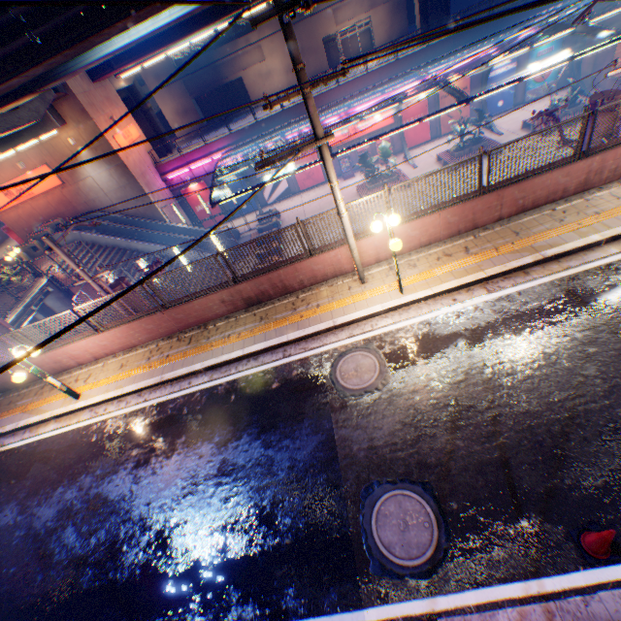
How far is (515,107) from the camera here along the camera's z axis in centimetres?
2806

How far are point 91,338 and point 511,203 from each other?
45.5 feet

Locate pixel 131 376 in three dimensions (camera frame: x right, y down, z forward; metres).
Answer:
(-5.77, 2.14, 10.00)

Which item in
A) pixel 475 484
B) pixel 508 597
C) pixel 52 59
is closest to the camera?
pixel 508 597

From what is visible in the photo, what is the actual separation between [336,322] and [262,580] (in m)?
5.61

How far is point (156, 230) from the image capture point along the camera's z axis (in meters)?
25.7

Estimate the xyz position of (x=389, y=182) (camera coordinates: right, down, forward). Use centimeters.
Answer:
(639, -1031, 2508)

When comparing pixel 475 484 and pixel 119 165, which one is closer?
pixel 475 484

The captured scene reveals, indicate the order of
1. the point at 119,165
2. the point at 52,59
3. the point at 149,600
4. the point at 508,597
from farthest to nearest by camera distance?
1. the point at 119,165
2. the point at 52,59
3. the point at 149,600
4. the point at 508,597

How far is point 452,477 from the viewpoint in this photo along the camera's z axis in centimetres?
536

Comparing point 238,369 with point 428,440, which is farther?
point 238,369

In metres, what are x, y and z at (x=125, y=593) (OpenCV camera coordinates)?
(-3.48, 5.32, 5.84)

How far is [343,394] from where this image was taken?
7203mm

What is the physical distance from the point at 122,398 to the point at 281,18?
10.4 metres

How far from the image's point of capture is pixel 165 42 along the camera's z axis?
2231cm

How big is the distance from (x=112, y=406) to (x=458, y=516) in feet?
31.9

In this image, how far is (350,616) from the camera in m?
4.60

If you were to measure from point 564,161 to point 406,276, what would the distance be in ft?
16.2

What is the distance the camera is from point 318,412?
279 inches

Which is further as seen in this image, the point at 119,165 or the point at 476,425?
the point at 119,165

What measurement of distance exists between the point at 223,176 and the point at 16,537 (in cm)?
1846

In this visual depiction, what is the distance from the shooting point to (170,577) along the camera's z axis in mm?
5770

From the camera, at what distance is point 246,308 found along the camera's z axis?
10.4 meters
